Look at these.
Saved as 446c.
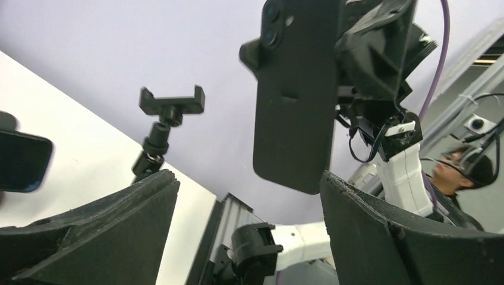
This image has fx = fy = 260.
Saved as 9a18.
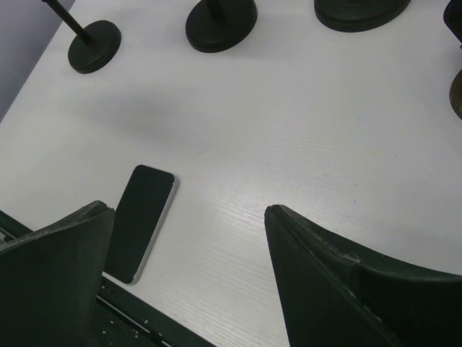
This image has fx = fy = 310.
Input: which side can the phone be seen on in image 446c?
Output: left
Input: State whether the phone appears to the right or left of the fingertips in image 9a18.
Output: left
